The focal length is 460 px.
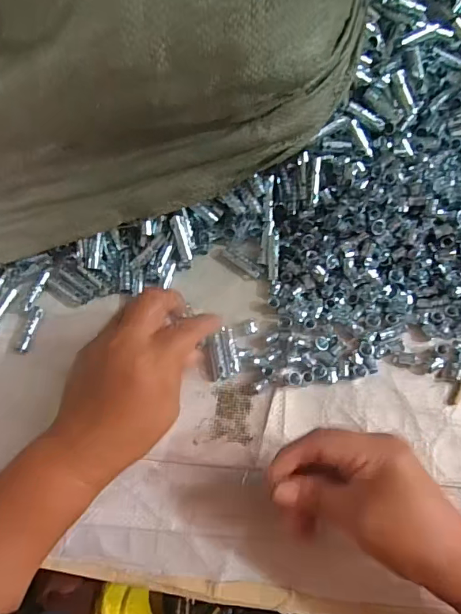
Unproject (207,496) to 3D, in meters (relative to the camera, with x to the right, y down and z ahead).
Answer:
(-0.017, 0.138, 0.333)

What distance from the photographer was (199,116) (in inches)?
11.67

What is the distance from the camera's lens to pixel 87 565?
0.319 metres

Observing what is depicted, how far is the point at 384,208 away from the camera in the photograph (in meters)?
0.365

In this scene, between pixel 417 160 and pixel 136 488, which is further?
pixel 417 160

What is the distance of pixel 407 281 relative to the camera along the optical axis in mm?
374

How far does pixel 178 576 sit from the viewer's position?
0.317 meters

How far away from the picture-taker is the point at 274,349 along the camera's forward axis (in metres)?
0.373

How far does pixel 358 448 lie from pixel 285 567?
117 mm

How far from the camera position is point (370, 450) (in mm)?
265

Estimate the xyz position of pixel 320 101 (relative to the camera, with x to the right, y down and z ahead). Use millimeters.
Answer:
(67, -153, 339)

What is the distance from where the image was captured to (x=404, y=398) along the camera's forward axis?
0.360 meters

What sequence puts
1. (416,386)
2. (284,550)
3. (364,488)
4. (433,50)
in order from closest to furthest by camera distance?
(364,488) → (284,550) → (416,386) → (433,50)

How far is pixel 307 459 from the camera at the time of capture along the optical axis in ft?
0.908

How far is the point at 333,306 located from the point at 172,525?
208 mm

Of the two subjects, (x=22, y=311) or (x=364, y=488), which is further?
(x=22, y=311)

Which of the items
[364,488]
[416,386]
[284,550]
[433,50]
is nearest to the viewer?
[364,488]

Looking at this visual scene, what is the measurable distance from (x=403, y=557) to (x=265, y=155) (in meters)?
0.281

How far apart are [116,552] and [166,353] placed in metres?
0.152

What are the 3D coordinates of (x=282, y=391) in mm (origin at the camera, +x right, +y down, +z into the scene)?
(41, 67, 361)

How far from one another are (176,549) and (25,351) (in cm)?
19.2

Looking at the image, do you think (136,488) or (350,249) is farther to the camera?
(350,249)

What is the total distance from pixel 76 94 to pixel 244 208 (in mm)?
168
